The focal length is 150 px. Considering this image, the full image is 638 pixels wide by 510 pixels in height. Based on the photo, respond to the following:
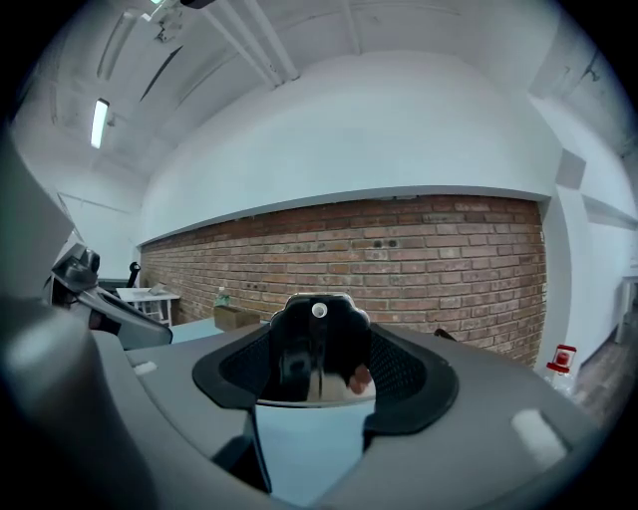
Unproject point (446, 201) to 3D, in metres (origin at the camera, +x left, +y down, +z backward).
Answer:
(-0.611, -0.247, -0.593)

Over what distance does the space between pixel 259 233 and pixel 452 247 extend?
105.5 centimetres

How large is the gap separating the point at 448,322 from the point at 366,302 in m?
0.404

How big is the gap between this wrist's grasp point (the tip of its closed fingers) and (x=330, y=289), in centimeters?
63.5

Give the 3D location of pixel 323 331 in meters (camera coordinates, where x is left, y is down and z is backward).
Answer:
(-0.001, 0.046, -0.082)

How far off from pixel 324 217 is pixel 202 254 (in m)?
1.095

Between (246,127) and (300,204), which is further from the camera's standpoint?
(246,127)

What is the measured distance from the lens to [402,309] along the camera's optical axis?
60.9 centimetres

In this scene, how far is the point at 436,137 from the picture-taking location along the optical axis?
504mm

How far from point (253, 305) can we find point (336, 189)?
80.9 cm

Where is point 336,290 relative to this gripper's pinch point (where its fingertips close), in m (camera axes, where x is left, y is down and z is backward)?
(-0.080, 0.135, -0.610)

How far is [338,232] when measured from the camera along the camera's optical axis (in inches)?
29.47

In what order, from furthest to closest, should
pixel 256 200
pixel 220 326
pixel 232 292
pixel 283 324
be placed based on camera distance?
pixel 232 292
pixel 256 200
pixel 220 326
pixel 283 324

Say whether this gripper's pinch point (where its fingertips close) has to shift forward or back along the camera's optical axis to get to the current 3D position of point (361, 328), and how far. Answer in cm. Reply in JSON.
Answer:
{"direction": "back", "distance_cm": 2.4}

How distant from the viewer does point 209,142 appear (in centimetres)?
111.1

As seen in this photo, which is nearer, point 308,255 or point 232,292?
point 308,255

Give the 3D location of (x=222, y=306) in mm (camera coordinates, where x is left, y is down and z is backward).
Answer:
(518, 286, -682)

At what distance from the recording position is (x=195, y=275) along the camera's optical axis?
3.616ft

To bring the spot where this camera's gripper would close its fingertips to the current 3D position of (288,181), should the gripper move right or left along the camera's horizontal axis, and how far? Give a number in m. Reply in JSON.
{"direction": "left", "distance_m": 0.162}

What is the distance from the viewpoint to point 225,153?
96.1 centimetres

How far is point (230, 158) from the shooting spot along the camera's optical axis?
0.925 m

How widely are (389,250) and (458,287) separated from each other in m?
0.374

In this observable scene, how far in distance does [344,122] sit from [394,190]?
48.7cm

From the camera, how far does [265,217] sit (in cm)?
90.4

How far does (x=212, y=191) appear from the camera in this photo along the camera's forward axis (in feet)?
3.073

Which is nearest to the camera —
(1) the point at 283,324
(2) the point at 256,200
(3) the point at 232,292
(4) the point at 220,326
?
(1) the point at 283,324

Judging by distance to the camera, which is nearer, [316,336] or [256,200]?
[316,336]
